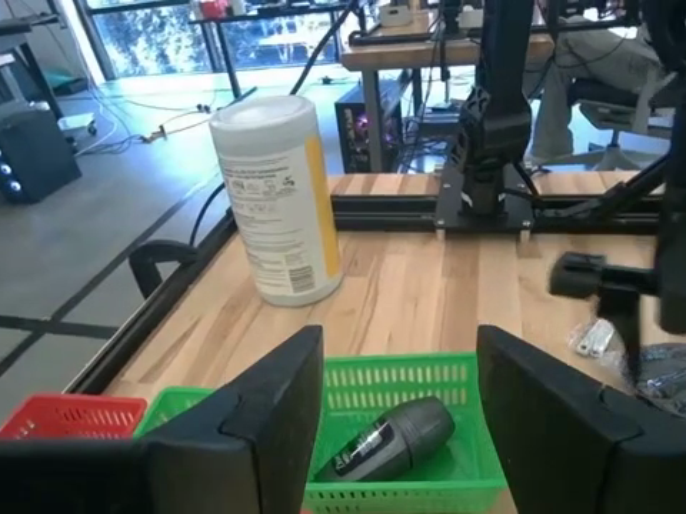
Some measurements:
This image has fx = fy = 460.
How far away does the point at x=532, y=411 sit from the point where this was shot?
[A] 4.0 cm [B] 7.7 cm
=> B
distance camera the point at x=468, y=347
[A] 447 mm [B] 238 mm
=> A
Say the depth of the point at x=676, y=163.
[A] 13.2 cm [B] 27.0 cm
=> B
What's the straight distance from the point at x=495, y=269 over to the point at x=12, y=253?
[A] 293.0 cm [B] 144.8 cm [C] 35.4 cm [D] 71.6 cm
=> A
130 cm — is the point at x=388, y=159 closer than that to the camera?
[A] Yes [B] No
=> B
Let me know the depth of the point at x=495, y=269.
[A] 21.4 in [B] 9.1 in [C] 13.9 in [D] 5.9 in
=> A
